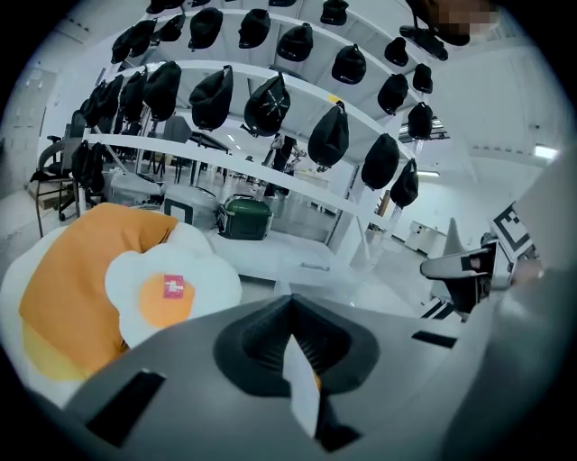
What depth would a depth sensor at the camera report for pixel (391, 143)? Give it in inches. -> About 16.6 inches
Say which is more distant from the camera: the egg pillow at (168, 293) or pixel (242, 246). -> Pixel (242, 246)
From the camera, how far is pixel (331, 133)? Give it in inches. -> About 15.4 inches
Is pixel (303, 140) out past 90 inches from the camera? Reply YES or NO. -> NO
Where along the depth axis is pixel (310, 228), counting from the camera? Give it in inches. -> About 50.3 inches
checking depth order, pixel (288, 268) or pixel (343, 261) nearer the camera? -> Pixel (288, 268)
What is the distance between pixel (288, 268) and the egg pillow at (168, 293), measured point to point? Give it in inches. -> About 20.6 inches
